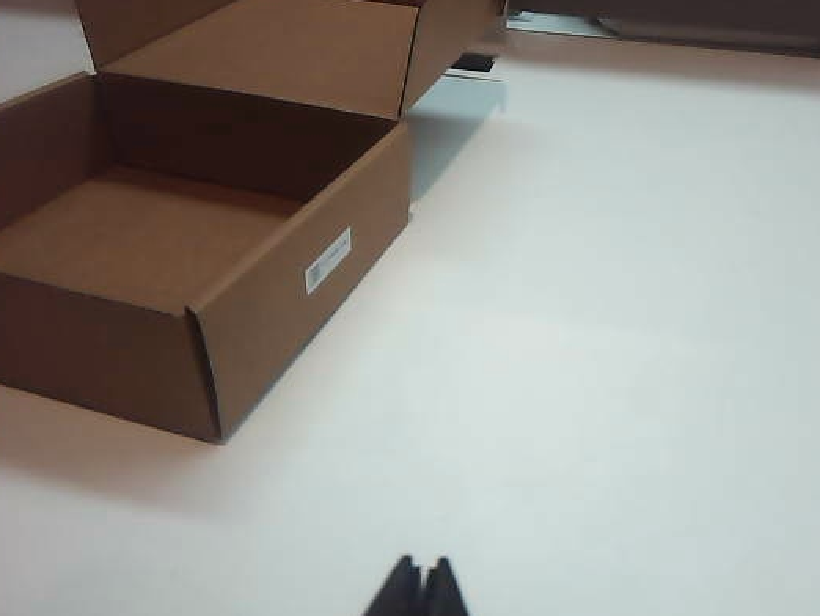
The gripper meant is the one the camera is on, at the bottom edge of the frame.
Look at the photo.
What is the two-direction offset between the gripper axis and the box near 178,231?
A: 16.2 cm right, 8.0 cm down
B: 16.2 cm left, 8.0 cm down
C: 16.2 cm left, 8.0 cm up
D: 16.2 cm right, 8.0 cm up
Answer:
B
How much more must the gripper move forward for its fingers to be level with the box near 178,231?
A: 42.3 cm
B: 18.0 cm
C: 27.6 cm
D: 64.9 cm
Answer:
C
